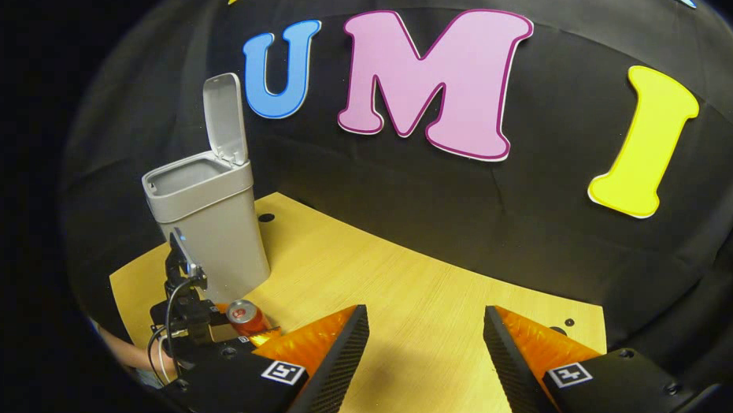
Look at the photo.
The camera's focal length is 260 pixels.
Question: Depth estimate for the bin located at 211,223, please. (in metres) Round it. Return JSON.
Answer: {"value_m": 0.38}

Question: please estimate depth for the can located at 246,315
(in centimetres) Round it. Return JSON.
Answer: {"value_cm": 31}

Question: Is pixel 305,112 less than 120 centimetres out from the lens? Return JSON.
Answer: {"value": true}

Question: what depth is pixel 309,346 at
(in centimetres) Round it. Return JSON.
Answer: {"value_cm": 10}

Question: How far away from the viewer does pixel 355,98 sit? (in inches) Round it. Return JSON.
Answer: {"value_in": 18}

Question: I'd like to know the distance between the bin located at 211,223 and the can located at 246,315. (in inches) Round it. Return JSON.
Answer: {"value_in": 7}

